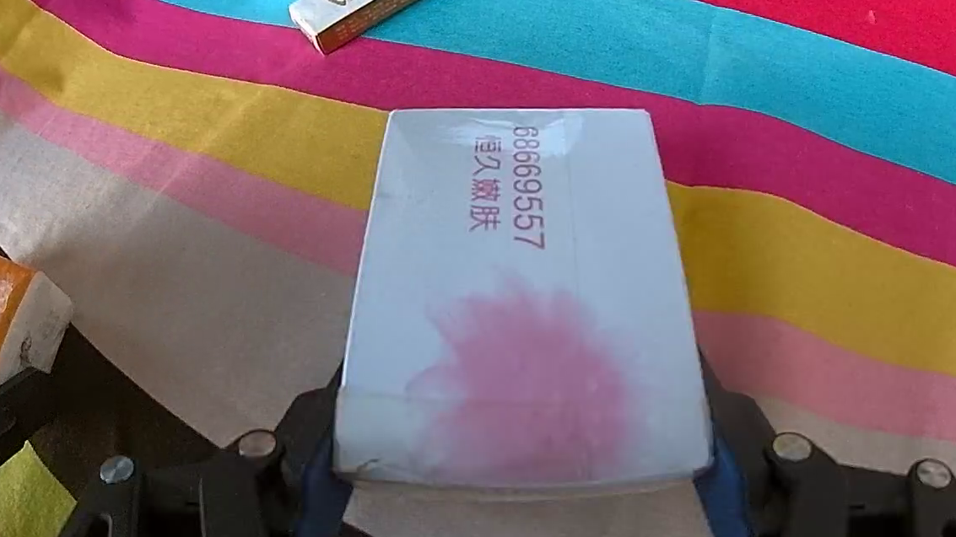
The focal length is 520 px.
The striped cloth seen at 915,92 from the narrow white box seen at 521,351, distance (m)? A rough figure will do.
About 0.22 meters
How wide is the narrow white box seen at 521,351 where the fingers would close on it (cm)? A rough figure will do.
About 7 centimeters
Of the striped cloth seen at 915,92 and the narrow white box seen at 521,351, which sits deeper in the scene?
The striped cloth
